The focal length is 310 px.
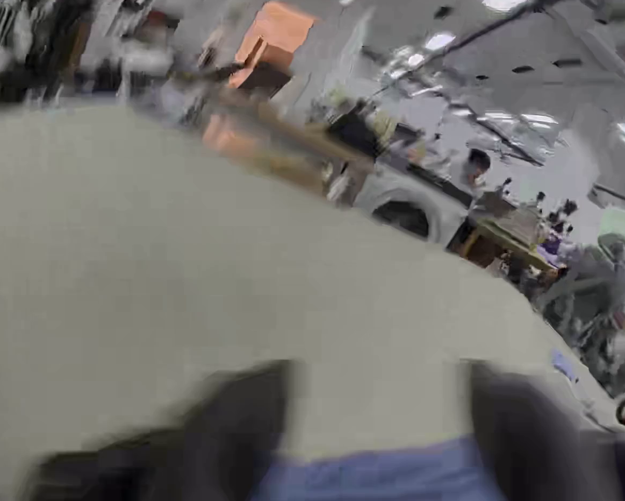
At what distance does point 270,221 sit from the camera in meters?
0.654

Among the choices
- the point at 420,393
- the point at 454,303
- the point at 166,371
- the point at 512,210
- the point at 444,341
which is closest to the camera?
the point at 166,371

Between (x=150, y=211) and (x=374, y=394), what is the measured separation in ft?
1.400

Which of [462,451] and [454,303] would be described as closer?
[462,451]

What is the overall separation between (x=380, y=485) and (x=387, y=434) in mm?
77

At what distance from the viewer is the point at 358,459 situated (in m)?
0.278

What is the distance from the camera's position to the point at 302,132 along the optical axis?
1.221 m

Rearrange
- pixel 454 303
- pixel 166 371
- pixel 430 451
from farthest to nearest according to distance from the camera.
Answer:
pixel 454 303, pixel 430 451, pixel 166 371

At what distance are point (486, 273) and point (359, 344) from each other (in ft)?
3.929

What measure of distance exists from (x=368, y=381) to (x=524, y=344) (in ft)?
2.367

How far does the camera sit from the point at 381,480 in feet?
0.853

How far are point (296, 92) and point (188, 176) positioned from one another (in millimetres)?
5861

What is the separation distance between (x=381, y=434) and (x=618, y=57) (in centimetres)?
420.9

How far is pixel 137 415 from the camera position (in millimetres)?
218

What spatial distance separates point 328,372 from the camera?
37.5 centimetres

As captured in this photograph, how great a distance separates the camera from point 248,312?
1.302 feet

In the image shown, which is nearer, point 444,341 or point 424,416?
point 424,416

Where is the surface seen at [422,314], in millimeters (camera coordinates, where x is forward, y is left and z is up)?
(642, -240, -146)

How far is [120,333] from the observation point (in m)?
0.271

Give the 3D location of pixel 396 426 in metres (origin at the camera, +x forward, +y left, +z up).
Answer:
(0.341, -0.096, -0.227)

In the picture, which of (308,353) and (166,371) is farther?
(308,353)

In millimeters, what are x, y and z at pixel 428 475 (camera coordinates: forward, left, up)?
(284, -121, -273)

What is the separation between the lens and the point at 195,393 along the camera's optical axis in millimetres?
268
